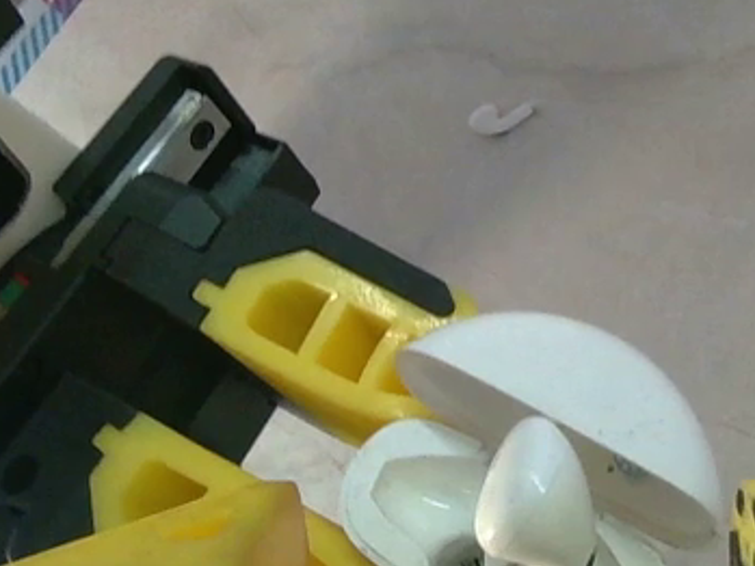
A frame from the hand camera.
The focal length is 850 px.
1. If this photo were rotated 180 degrees, which would then sit nearer the bottom edge, the lid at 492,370 or the white earbud at 535,515?
the lid
2. Suppose the wrist-camera picture is spun 180 degrees. Of the lid or the white earbud at 535,515, which ends up closer to the image's top?
the white earbud
